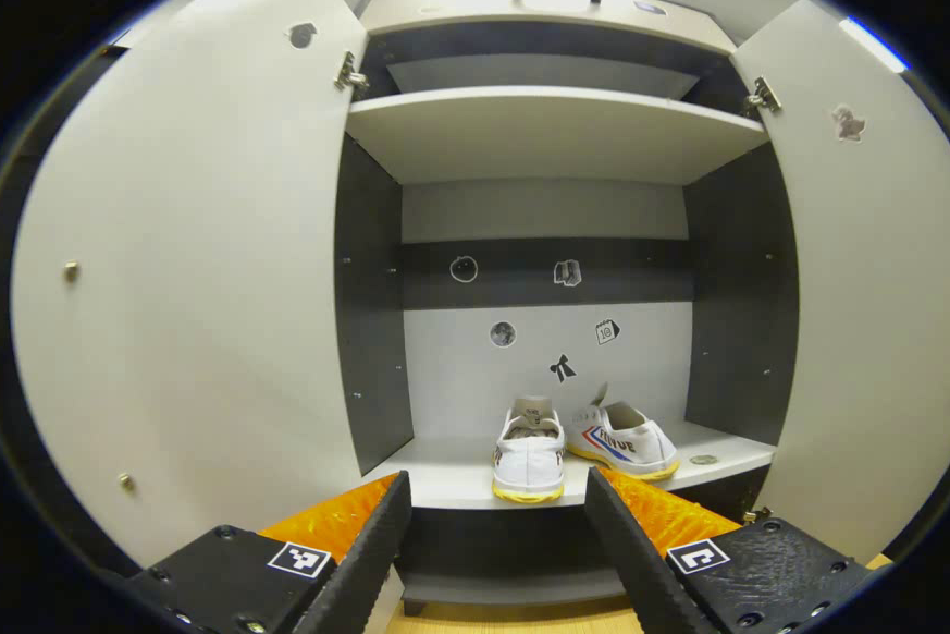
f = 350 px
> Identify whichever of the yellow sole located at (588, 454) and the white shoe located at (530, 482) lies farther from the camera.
My answer is the yellow sole.
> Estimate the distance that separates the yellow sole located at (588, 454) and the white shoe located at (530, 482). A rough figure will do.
~0.15 m
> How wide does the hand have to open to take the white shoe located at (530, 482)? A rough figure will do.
0.06 m or so.
